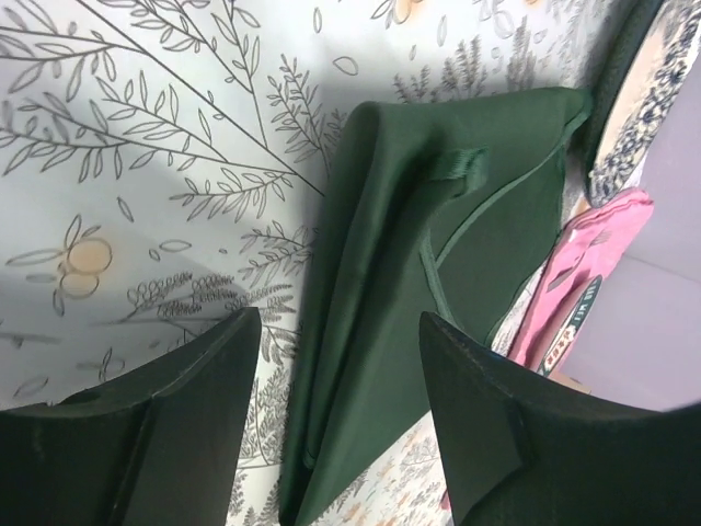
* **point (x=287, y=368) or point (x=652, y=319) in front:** point (x=287, y=368)
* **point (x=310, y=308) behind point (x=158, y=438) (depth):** 10.4 centimeters
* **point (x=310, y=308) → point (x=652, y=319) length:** 92.6 centimeters
